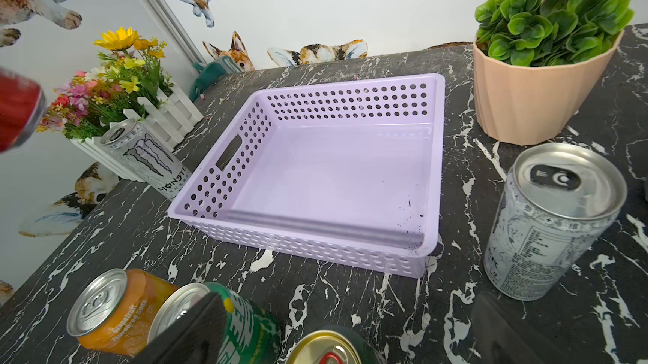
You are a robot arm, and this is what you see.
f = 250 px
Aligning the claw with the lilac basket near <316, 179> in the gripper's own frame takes 0.057 m to the left and 0.120 m down.
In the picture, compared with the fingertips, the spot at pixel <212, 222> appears higher.
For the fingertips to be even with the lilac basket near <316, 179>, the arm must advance 0.292 m.
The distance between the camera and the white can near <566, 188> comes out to 0.151 m.
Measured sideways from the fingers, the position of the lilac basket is 0.057 m to the left.
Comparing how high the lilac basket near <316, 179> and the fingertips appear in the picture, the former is higher.
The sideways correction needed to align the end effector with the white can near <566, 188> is 0.130 m to the right.
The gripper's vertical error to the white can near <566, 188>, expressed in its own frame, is 0.007 m up.
